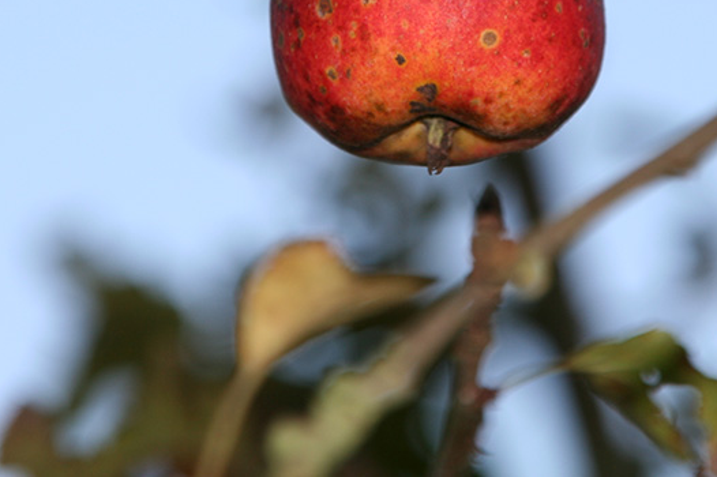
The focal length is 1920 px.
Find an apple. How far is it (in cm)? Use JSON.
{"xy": [436, 19], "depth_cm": 34.9}
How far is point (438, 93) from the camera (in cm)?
35.5
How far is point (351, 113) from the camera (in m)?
0.360
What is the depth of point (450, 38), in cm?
34.9
